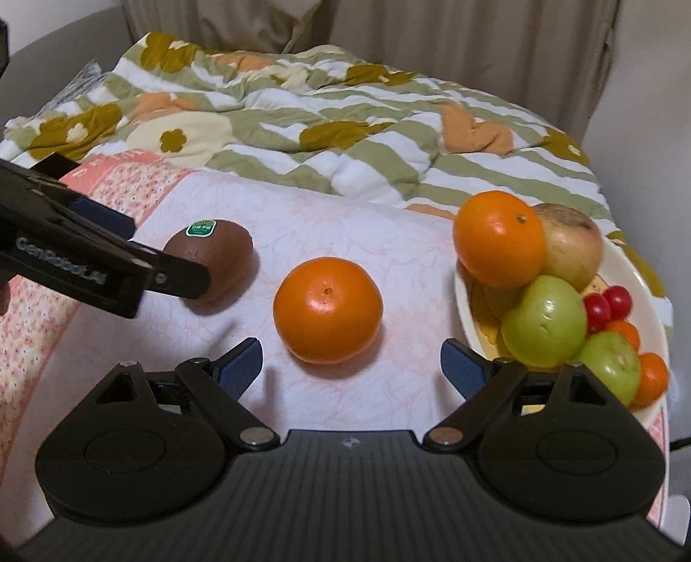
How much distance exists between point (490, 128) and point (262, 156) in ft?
1.862

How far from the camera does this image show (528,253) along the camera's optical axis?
15.4 centimetres

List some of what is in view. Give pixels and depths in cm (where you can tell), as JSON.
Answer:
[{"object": "orange", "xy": [327, 309], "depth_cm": 15.4}, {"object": "kiwi", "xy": [211, 254], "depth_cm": 18.1}, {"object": "white bowl", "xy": [636, 297]}]

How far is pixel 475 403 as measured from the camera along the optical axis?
6.9 cm

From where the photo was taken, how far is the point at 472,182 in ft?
2.080

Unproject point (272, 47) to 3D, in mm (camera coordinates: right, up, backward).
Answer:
(-322, 911, -1099)

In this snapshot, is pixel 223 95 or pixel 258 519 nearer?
pixel 258 519

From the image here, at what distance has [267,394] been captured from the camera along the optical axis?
16.6 centimetres

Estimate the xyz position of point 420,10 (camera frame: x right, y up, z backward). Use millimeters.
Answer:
(269, 971, -918)

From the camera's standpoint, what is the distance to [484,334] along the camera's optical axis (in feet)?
0.628

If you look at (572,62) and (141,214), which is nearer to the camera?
(141,214)

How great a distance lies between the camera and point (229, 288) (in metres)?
0.207

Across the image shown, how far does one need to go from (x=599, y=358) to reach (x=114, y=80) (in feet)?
4.279

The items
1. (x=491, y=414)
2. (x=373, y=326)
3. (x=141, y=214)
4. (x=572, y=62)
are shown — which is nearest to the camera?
(x=491, y=414)

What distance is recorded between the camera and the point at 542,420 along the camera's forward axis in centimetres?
5.5

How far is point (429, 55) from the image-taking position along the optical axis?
1067 millimetres

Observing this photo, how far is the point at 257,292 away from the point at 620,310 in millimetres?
276

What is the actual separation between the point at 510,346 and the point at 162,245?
0.847 feet
